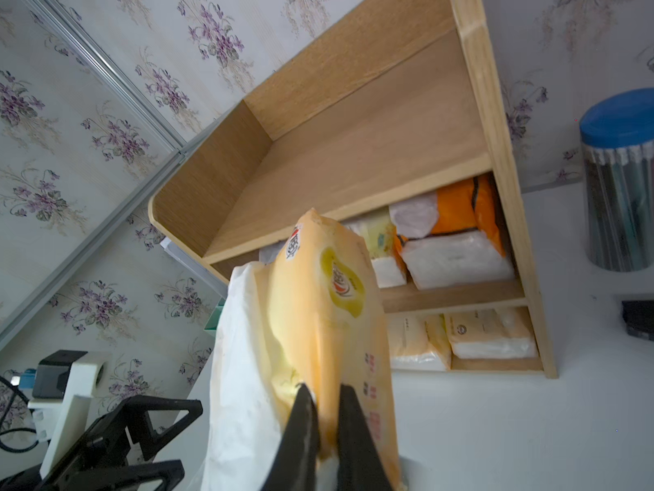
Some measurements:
what is distance of the point at (616,55) to the camera
Give it in centimetres. Just the number. 39.0
Which is at less depth: the point at (134,122) or the point at (518,289)? point at (518,289)
please estimate depth for the point at (487,161)
Give it in centimetres. Just the number. 16.7
Depth-wise, which is further back, the point at (142,180) or the point at (617,379)? point at (142,180)
Can you tell how far the point at (487,245) is from the camera (centimetres)? Just the number. 24.9
What's the straight distance from the point at (142,180) over to the point at (616,55) (centimetres)? Just the number. 96.1
